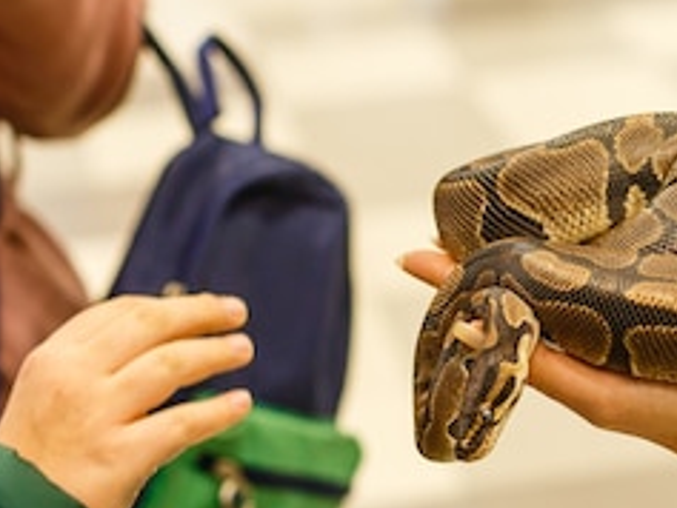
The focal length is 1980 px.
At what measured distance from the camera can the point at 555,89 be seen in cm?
474

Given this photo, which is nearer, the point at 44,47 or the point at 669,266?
the point at 669,266

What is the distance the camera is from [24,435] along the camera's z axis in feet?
3.78

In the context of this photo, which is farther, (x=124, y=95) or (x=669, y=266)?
(x=124, y=95)

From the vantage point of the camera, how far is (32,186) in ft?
14.8

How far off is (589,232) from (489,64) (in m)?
3.60

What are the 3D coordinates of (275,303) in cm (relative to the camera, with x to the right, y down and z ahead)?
(-6, 4, 176)

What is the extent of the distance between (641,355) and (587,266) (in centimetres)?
9

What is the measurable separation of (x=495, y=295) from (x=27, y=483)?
0.31 m

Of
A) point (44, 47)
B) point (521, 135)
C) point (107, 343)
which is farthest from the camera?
point (521, 135)

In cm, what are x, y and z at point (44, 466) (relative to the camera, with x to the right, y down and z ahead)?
(-17, 12, 114)

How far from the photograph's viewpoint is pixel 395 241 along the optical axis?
4062 mm

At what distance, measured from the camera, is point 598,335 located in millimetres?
1191

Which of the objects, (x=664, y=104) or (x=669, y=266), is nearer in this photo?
(x=669, y=266)

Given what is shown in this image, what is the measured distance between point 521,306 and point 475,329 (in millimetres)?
36

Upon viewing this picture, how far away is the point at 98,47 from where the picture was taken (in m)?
1.73

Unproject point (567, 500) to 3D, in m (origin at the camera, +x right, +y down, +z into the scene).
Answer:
(0.38, 0.41, 3.23)

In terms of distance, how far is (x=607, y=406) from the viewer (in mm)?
1113

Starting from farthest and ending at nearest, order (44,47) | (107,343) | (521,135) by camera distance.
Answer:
(521,135) → (44,47) → (107,343)

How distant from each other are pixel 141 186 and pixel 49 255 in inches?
107

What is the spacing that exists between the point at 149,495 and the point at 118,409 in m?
0.57

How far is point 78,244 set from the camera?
4.18 m

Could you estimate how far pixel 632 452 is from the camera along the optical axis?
3.35 m
